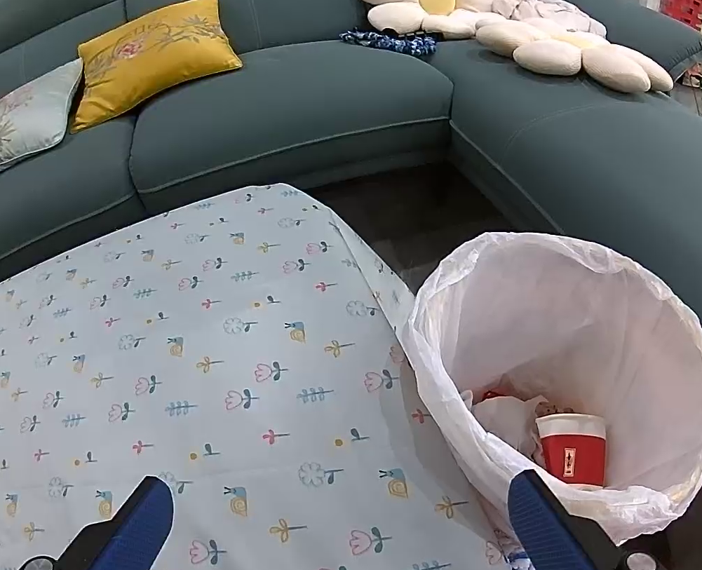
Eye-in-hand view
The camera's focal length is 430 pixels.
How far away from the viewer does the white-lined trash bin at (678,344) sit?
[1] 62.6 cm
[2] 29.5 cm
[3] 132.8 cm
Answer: [2]
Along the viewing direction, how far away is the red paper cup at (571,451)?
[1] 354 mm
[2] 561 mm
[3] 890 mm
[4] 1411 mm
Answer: [1]
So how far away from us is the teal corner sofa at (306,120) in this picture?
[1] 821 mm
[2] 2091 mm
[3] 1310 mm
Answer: [1]
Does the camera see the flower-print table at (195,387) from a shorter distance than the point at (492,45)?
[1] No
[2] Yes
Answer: [2]
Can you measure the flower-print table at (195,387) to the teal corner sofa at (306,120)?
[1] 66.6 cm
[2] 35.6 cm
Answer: [1]
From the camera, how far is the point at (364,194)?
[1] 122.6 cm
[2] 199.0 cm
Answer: [1]
